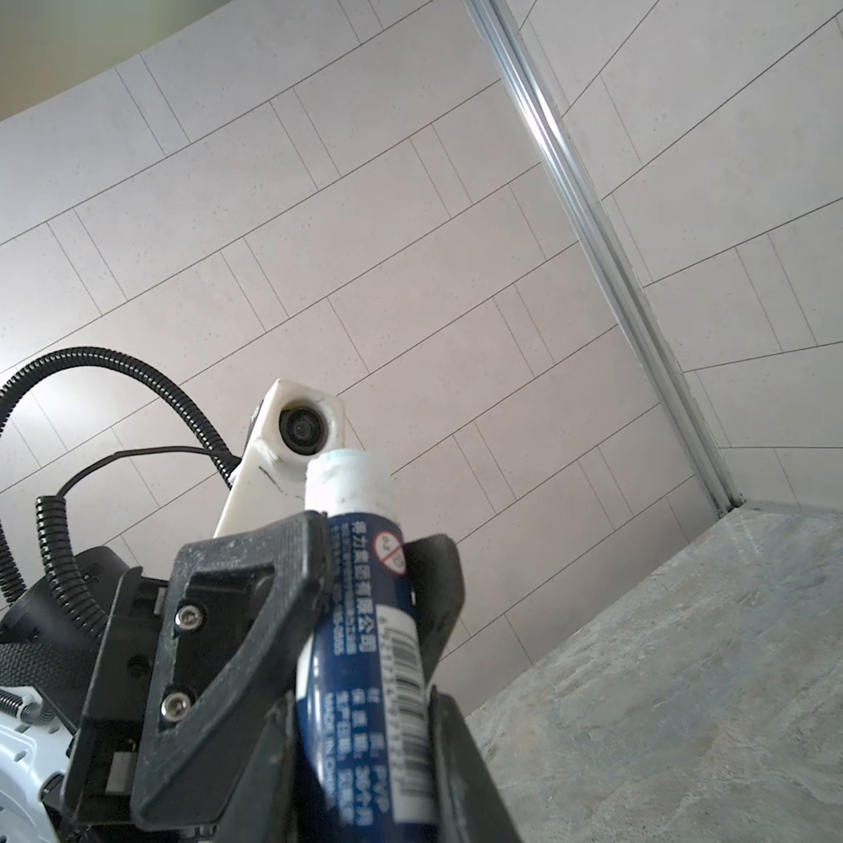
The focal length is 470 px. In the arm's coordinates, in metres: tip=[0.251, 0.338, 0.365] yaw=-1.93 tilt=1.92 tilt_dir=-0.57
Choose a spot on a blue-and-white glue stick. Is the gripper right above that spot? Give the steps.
Blue-and-white glue stick: pixel (363, 782)
Going straight down, the gripper lands at: (364, 726)
Offset right in the image ≈ 0.003 m
Offset up in the image ≈ -0.023 m
Image right, in the arm's axes = (cos(yaw), sin(yaw)) = (cos(-1.93), sin(-1.93)) = (-0.352, -0.936)
Image up, in the arm's axes = (-sin(yaw), cos(yaw)) = (0.936, -0.352)
Move = offset right × image right + offset up × image up = 0.003 × (-0.352, -0.936) + (-0.023) × (0.936, -0.352) = (-0.023, 0.005) m
Target = tip + move = (0.251, 0.338) + (-0.023, 0.005) = (0.228, 0.343) m
Length of the move = √((-0.023)² + 0.005²) = 0.024 m
Lined up (within 0.02 m)? 0.024 ≥ 0.02, so no
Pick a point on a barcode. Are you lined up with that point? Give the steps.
Barcode: pixel (401, 662)
Going straight down, the gripper lands at: (364, 726)
Offset right in the image ≈ 0.014 m
Offset up in the image ≈ -0.006 m, ignoring height (the point only appears above the landing spot because of the viewpoint)
Image right, in the arm's axes = (cos(yaw), sin(yaw)) = (cos(-1.93), sin(-1.93)) = (-0.352, -0.936)
Image up, in the arm's axes = (-sin(yaw), cos(yaw)) = (0.936, -0.352)
Move = offset right × image right + offset up × image up = 0.014 × (-0.352, -0.936) + (-0.006) × (0.936, -0.352) = (-0.011, -0.011) m
Target = tip + move = (0.251, 0.338) + (-0.011, -0.011) = (0.240, 0.327) m
Length of the move = √((-0.011)² + (-0.011)²) = 0.016 m
Lined up (within 0.02 m)? 0.016 < 0.02, so yes
